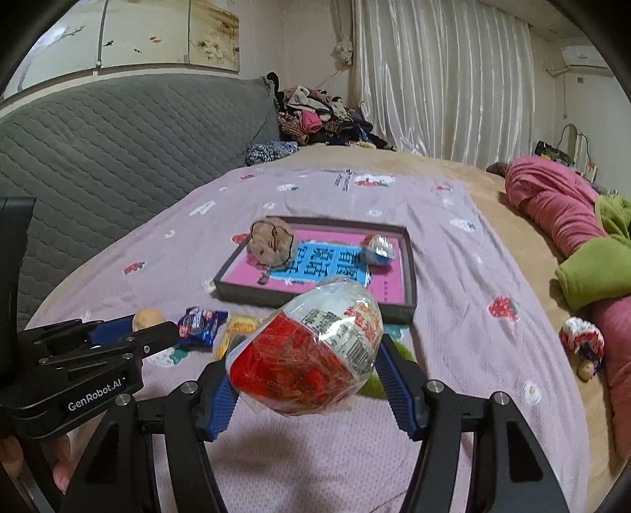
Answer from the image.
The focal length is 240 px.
1. what is distance of the surface at (237,201) to the camera
Tell me briefly.
The depth is 67.0 centimetres.
2. The blue cookie packet at (201,325) or the pink floor at (392,284): which one is farther away from the camera? Tell me briefly.
I'd go with the pink floor.
3. depth from camera for the surface at (190,98)
Tell me briefly.
Estimated at 76.5 centimetres.
4. From the camera's point of view, is the surface at (107,241) or the surface at (179,143) farther away? Tell me briefly.
The surface at (179,143), it's more distant.
